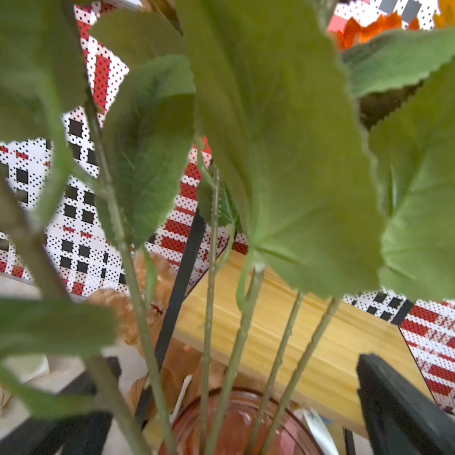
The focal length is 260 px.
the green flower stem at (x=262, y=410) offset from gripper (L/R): Right by 15 millimeters
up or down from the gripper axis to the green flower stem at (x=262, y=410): Down
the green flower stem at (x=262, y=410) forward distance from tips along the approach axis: 29 millimeters
